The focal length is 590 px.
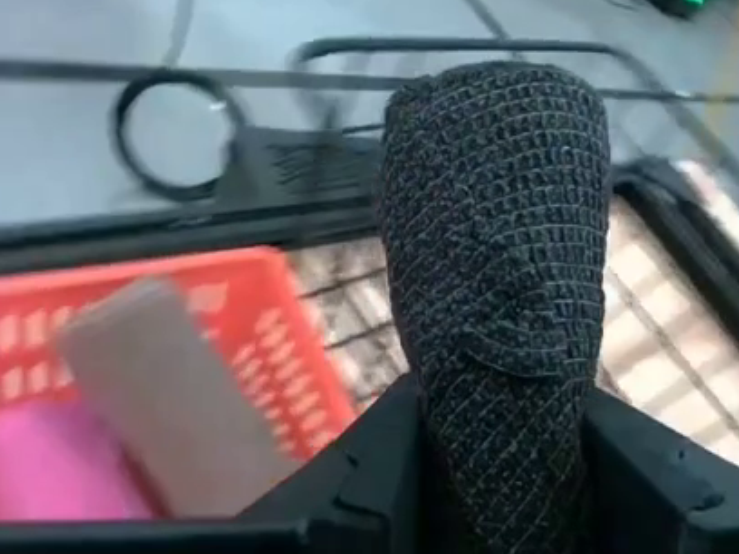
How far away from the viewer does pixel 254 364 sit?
0.226m

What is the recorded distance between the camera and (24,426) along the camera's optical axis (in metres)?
0.172

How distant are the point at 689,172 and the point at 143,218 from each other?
486mm

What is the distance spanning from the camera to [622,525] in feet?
0.227

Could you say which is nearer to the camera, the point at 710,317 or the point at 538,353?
the point at 538,353

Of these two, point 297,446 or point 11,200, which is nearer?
point 297,446

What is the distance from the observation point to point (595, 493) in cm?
7.7

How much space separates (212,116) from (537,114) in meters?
1.622

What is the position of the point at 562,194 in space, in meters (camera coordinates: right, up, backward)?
(0.027, 0.011, -0.079)

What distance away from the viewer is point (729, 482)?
5.9 centimetres

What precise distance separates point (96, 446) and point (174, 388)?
0.030 m

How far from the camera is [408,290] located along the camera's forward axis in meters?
0.085

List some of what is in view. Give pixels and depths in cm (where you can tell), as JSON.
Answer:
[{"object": "grey bar", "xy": [167, 390], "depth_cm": 16.6}, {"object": "orange basket", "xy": [241, 344], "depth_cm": 22.8}, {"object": "mesh texture", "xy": [493, 265]}]

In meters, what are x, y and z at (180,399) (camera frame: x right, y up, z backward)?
(-0.051, -0.033, -0.166)

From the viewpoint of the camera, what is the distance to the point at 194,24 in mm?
1827

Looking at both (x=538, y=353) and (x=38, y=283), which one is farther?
(x=38, y=283)

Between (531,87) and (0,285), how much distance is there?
0.547 feet

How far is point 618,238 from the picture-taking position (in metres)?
0.437
